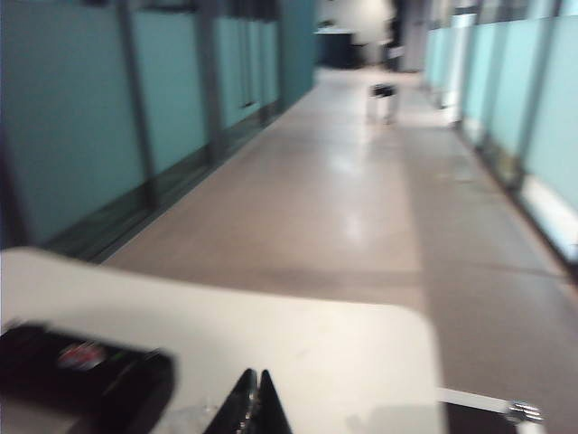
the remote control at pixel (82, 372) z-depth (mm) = 434
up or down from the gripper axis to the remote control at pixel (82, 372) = down
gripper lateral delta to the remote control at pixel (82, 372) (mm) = left 218
